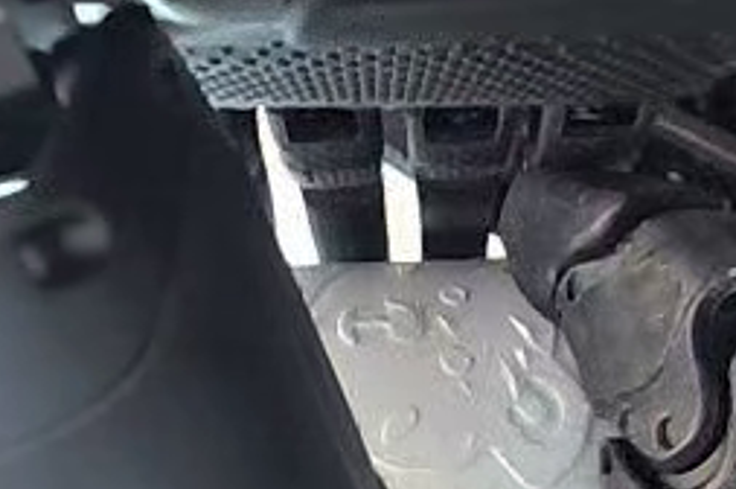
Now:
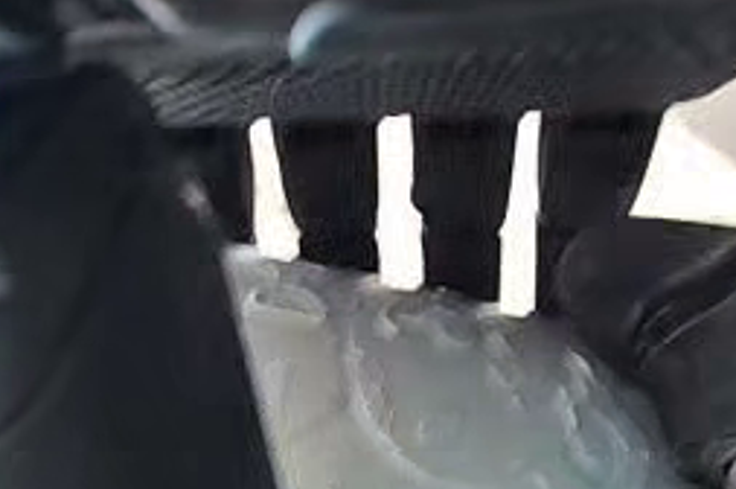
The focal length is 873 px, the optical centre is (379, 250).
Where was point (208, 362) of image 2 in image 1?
on the gripper
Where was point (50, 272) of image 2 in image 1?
on the gripper
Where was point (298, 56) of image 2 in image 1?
on the gripper
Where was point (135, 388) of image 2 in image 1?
on the gripper
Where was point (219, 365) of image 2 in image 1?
on the gripper
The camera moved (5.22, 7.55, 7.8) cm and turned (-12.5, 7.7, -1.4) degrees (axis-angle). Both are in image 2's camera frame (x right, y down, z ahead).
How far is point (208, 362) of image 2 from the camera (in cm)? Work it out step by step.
Match in image 1: it moves with the camera, so can't triangulate
Depth ≈ 6.2 cm
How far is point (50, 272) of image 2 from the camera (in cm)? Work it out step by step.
Match in image 1: it moves with the camera, so can't triangulate
Depth ≈ 5.1 cm
